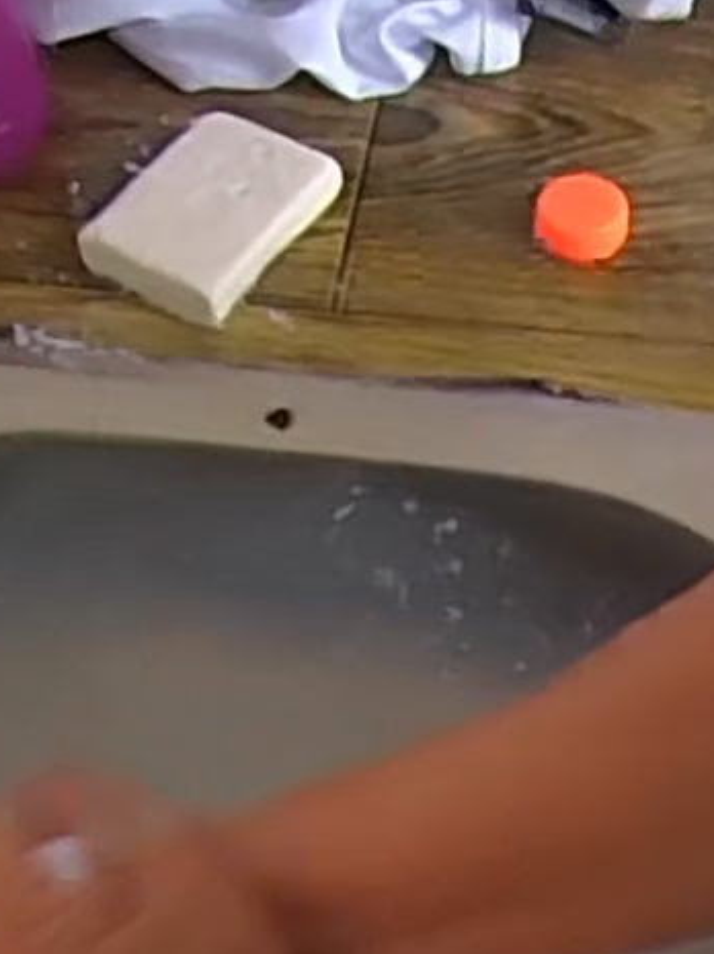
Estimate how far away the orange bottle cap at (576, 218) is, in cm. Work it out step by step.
Edges: (532, 217), (632, 217)
Real size ≈ 3.5 cm
Apparent size = 632 - 532 = 100 px
Focal length ≈ 1580 px
Depth = focal length × real size / apparent size = 1580 × 3.5 / 100 = 55.3 cm
